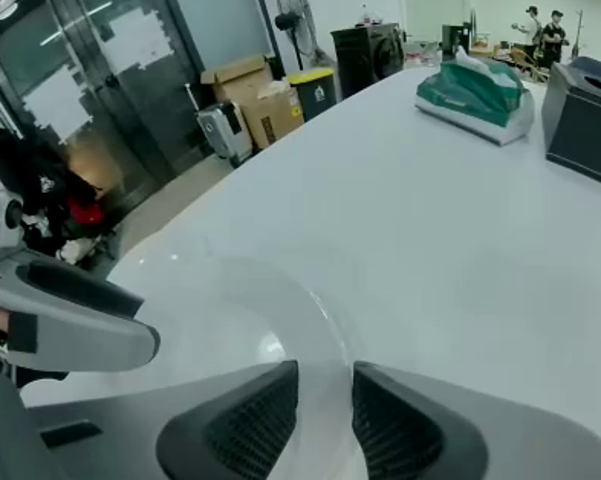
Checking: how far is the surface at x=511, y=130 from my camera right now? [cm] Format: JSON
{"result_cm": 20.1}
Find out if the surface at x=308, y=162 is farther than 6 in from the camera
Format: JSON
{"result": true}
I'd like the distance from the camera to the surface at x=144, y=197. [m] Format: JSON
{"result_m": 2.157}
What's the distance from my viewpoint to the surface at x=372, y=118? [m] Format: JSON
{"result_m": 0.347}
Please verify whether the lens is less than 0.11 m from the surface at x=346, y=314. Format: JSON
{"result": false}
